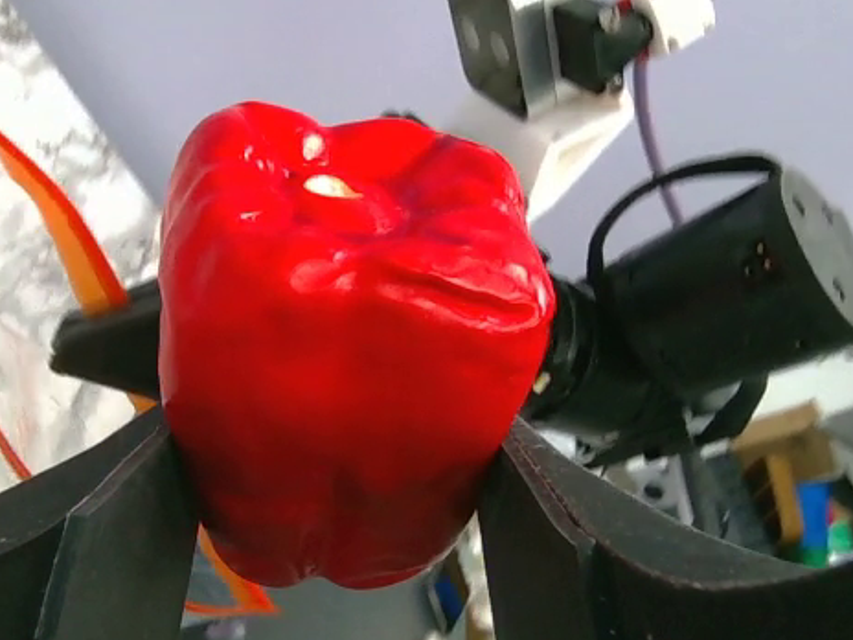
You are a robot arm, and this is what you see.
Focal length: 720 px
(1) the red pepper, width
In meters, please.
Solution: That'd be about 0.059 m.
(2) Can you estimate how long the red pepper is? In meters, please.
Solution: Somewhere around 0.087 m.
(3) From this vantage point, how far off is the red pepper? In meters, please.
Solution: It's roughly 0.102 m from the lens.
